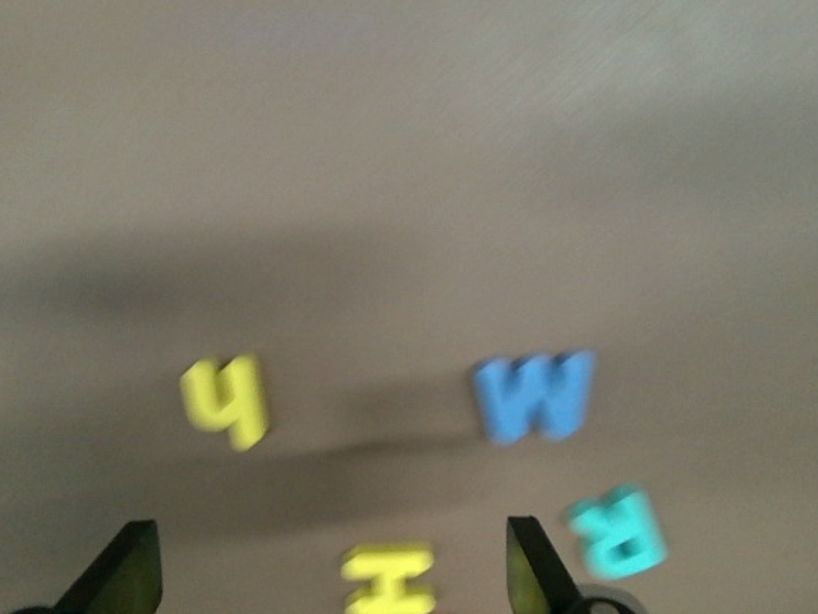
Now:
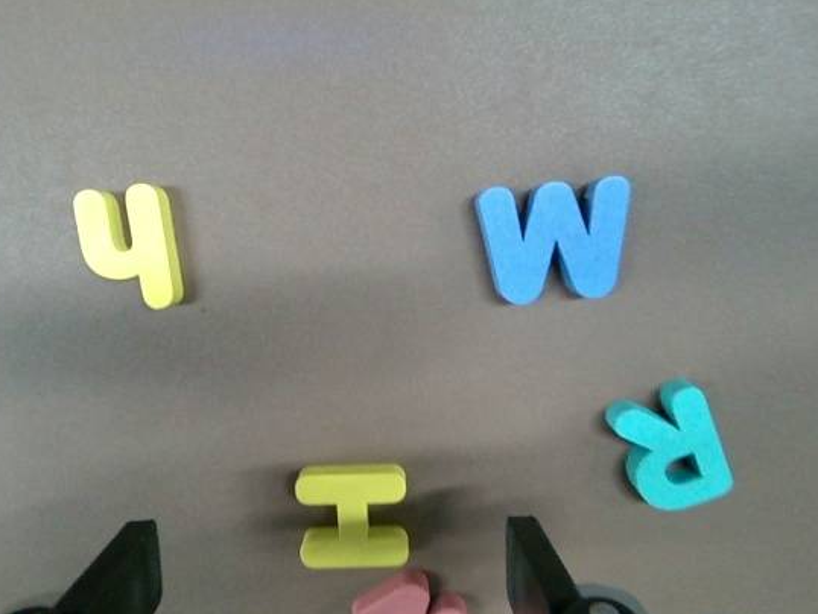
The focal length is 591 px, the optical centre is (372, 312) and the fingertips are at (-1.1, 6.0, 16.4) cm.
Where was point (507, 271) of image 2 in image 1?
[499, 414]
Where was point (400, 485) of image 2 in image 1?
[427, 562]
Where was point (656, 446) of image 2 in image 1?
[608, 533]
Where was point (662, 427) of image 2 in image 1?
[613, 520]
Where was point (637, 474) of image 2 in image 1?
[596, 552]
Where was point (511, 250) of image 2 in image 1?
[504, 399]
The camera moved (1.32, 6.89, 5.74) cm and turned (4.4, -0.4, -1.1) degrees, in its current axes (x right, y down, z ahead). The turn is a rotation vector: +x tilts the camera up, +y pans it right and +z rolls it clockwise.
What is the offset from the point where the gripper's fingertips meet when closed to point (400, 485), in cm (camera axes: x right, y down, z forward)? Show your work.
In image 1: (427, 562)
Lens distortion: small
With the camera's turn undone = (427, 562) rotated by (-4.4, 0.4, 1.1) degrees = (428, 619)
Disparity in y = 619 − 485 = 134 px
Pixels from centre = 619 − 312 = 307 px
Depth = (focal length × move down − pixels from centre × move ahead) / disparity = (591 × 6.89 − 307 × 5.74) / 134 = (4071.99 − 1762.18) / 134 = 2309.81 / 134 = 17.2 cm
Right of the camera = (x − centre x) × depth / focal length = (400 − 372) × 17.2 / 591 = 0.8 cm
Down from the camera = (y − centre y) × depth / focal length = (485 − 312) × 17.2 / 591 = 5.0 cm
From the fingertips = (right, down, depth) − fingertips = (0.8, 5.0, 17.2) − (-1.1, 6.0, 16.4) = (1.9, -1.0, 0.8) cm
Would the fingertips close on that exact spot? maybe
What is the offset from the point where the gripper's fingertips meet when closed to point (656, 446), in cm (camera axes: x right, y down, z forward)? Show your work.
In image 1: (608, 533)
Lens distortion: small
With the camera's turn undone = (608, 533) rotated by (-4.4, 0.4, 1.1) degrees = (616, 592)
Disparity in y = 592 − 446 = 146 px
Pixels from centre = 592 − 312 = 280 px
Depth = (focal length × move down − pixels from centre × move ahead) / disparity = (591 × 6.89 − 280 × 5.74) / 146 = (4071.99 − 1607.2) / 146 = 2464.79 / 146 = 16.9 cm
Right of the camera = (x − centre x) × depth / focal length = (656 − 372) × 16.9 / 591 = 8.1 cm
Down from the camera = (y − centre y) × depth / focal length = (446 − 312) × 16.9 / 591 = 3.8 cm
From the fingertips = (right, down, depth) − fingertips = (8.1, 3.8, 16.9) − (-1.1, 6.0, 16.4) = (9.2, -2.2, 0.5) cm
Would the fingertips close on that exact spot? no
